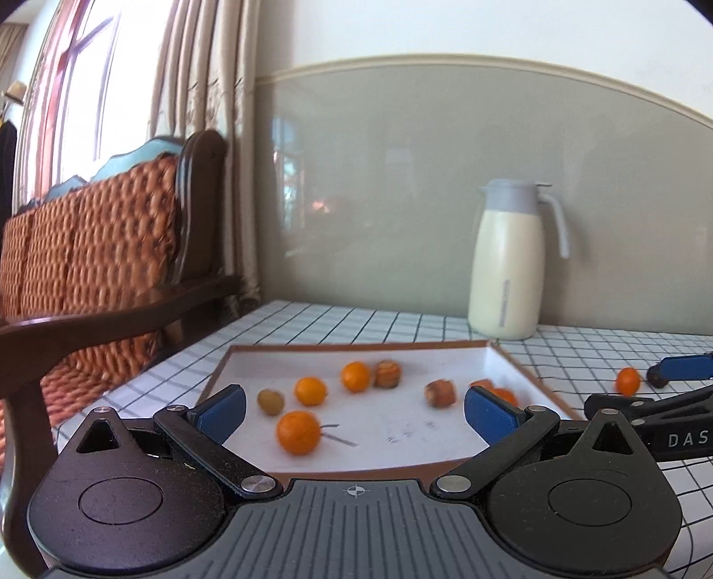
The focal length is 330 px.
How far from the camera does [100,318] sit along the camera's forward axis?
0.367 m

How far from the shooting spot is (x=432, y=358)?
0.419 metres

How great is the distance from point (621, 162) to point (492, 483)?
794mm

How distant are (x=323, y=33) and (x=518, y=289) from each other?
75.4cm

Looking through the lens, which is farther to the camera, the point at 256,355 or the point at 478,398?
the point at 256,355

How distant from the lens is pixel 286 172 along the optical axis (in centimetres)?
72.7

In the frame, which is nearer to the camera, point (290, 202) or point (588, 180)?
point (588, 180)

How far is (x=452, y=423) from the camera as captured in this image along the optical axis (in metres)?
0.321

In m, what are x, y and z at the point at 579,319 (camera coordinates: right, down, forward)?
(0.493, 0.025, 0.622)

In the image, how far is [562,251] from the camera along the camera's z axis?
49.8cm

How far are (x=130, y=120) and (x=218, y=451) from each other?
4.751ft

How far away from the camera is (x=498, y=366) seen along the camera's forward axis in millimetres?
393

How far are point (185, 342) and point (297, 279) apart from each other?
11.93 inches

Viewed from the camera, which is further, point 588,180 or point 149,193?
point 149,193

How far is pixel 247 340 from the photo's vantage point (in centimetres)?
53.2

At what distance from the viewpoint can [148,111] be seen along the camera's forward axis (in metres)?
0.689

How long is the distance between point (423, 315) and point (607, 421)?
611mm

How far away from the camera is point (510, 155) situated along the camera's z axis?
0.586 m

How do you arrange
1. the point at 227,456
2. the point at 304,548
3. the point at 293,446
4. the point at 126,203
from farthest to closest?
the point at 126,203 → the point at 293,446 → the point at 227,456 → the point at 304,548

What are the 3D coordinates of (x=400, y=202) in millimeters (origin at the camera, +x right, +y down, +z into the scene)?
(93, -222, 677)

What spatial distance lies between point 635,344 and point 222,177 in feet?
3.159

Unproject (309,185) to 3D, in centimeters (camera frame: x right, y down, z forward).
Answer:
(-10.7, -27.9, 72.0)

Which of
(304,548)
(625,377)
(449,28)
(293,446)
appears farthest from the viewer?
(449,28)
